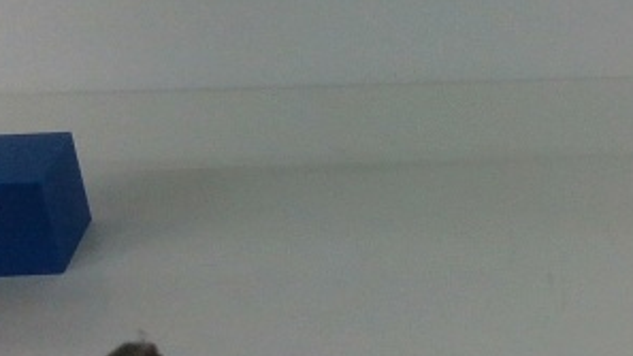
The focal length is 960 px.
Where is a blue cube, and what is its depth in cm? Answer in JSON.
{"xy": [11, 203], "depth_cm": 43.8}
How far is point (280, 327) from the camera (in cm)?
41.7
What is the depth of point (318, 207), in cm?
50.6
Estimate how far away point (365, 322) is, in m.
0.418
